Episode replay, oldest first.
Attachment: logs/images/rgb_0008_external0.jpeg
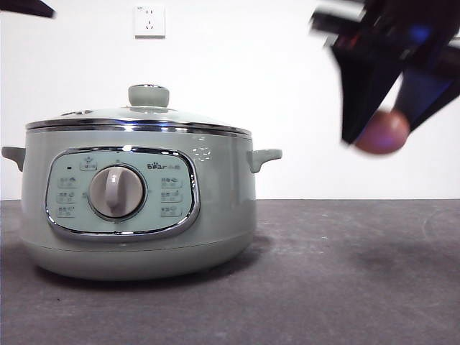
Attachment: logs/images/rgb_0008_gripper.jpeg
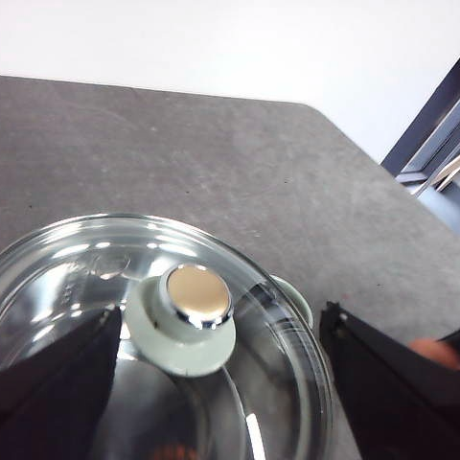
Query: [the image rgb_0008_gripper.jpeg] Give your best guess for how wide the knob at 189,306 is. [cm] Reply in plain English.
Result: About 6.0 cm across.
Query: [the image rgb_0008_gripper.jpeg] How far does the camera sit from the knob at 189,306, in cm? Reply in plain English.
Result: Its depth is about 24.4 cm.
